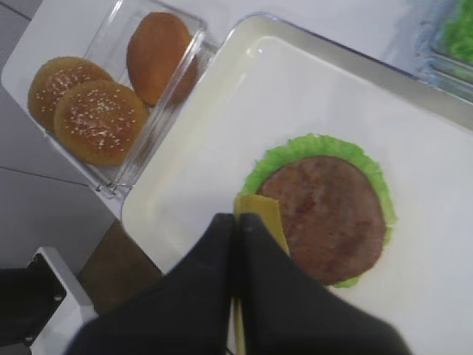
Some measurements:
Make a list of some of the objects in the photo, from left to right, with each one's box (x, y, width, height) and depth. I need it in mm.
1. sesame burger bun: [28, 57, 85, 75]; 384 mm
2. sesame burger bun: [54, 80, 94, 86]; 361 mm
3. clear plastic container: [61, 0, 155, 198]; 468 mm
4. white tray: [122, 16, 351, 339]; 347 mm
5. sesame burger bun: [126, 13, 72, 93]; 372 mm
6. green lettuce leaf: [242, 133, 155, 155]; 297 mm
7. brown burger patty: [258, 156, 129, 129]; 251 mm

